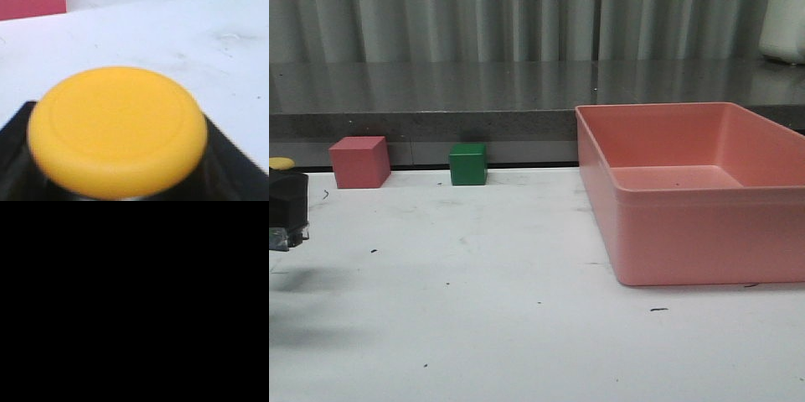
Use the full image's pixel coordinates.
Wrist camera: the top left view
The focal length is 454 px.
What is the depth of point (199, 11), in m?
0.337
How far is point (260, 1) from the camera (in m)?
0.348
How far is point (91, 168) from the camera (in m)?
0.085
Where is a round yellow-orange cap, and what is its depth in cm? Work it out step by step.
Pixel: (117, 130)
Endpoints: (28, 133), (206, 133)
Size in pixels = 206 - 28 = 178 px
Physical size ≈ 3.7 cm
Depth = focal length · physical size / size in pixels = 454 · 3.7 / 178 = 9.4 cm
